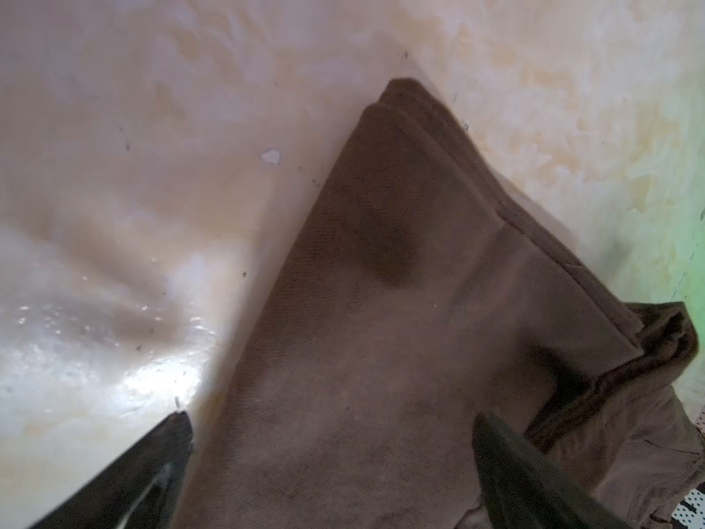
How far forward of the tool tip is the brown fabric at column 435, row 313, along the tool axis? Report lengths in m.
0.059 m

Is my end effector aligned on the brown fabric at column 435, row 313 inside 0.041 m?
no

